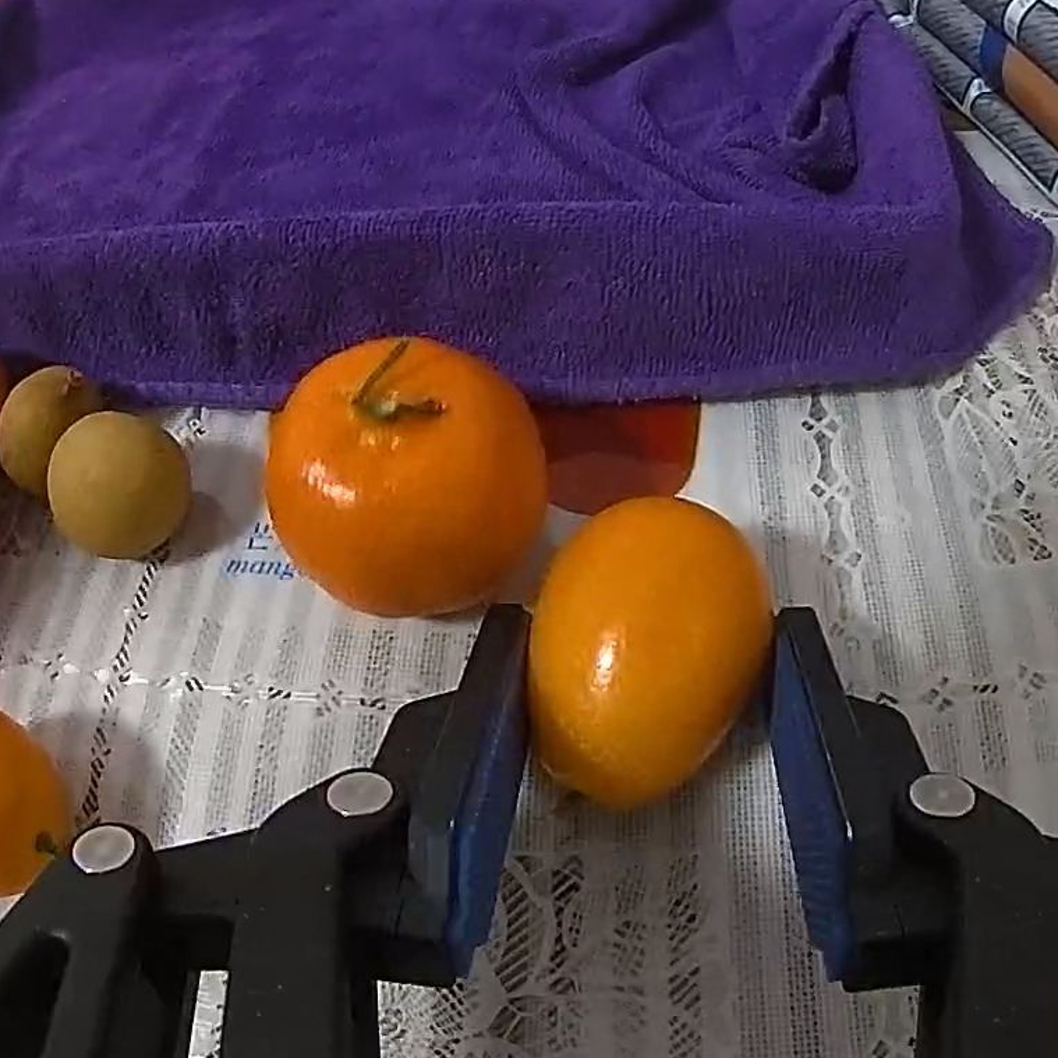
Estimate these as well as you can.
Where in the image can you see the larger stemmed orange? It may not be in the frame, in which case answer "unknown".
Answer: [404, 477]
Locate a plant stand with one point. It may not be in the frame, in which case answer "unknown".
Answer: unknown
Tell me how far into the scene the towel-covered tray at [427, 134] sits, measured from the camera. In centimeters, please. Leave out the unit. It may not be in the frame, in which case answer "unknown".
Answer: 20.9
